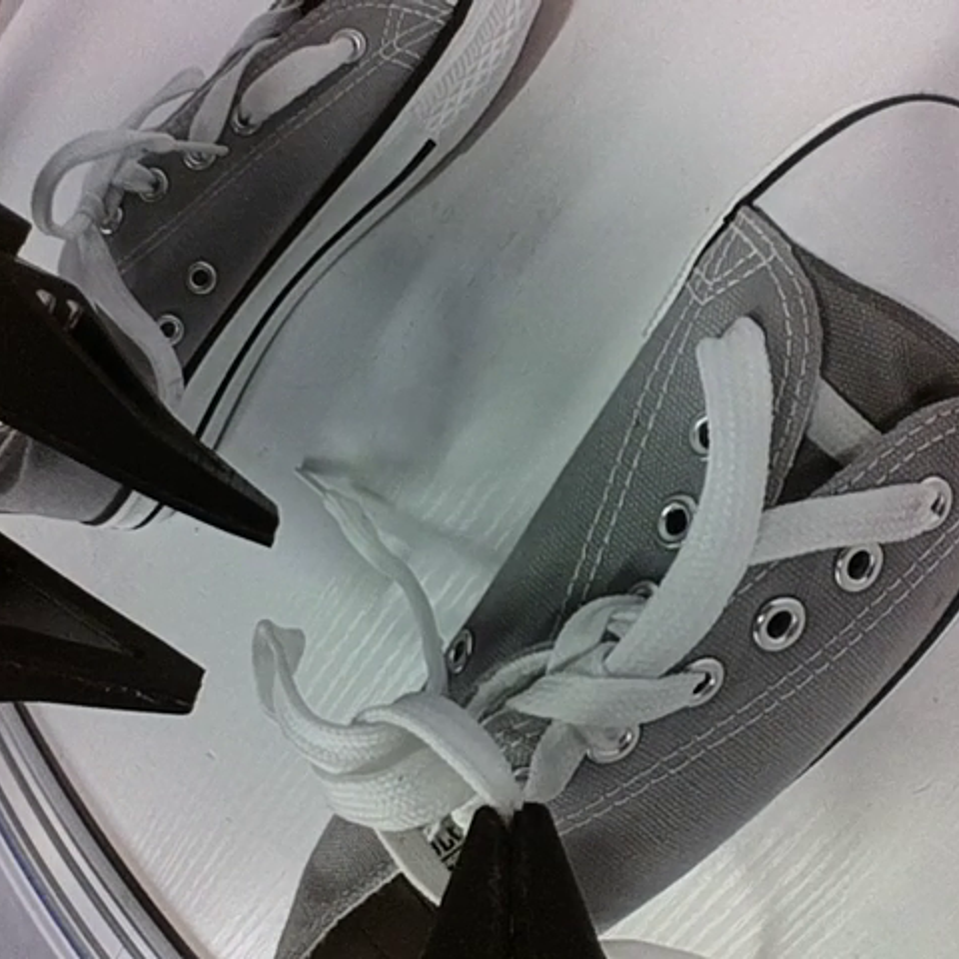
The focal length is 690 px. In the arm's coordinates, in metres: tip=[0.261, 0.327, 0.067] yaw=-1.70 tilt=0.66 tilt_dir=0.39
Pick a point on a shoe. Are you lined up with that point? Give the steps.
Shoe: at (798, 488)
Going straight down, the gripper lands at: (560, 794)
Error right in the image ~ 0.039 m
Error up in the image ~ 0.051 m
Image right, in the arm's axes = (cos(yaw), sin(yaw)) = (cos(-1.70), sin(-1.70)) = (-0.129, -0.992)
Image up, in the arm's axes = (-sin(yaw), cos(yaw)) = (0.992, -0.129)
Move = error right * image right + error up * image up = 0.039 * (-0.129, -0.992) + 0.051 * (0.992, -0.129) = (0.046, -0.045) m
Target = tip + move = (0.261, 0.327) + (0.046, -0.045) = (0.307, 0.282) m
Distance to move = sqrt(0.046**2 + (-0.045)**2) = 0.064 m
Lined up (within 0.02 m)? 0.064 >= 0.02, so no
